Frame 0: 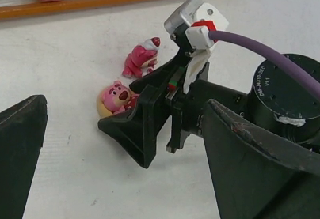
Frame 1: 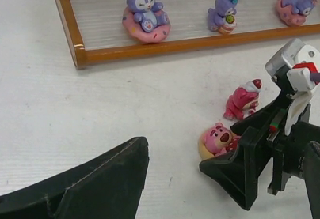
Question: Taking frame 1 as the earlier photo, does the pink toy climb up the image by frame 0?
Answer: Yes.

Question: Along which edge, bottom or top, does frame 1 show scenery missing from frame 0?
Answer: Top.

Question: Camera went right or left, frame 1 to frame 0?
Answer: Right.

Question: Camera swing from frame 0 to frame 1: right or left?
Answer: Left.

